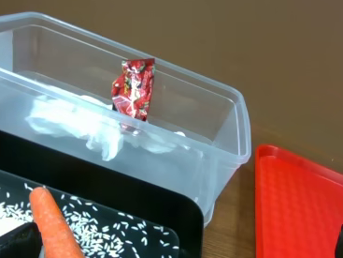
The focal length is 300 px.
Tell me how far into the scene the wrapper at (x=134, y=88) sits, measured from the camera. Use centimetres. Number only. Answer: 41.6
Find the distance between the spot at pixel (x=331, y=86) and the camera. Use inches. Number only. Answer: 22.1
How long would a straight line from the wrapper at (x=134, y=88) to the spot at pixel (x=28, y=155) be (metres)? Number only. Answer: 0.164
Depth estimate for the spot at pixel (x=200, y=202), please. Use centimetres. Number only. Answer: 31.8
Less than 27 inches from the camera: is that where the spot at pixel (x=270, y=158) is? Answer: yes
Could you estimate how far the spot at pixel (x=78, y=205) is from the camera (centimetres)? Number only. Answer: 30.4
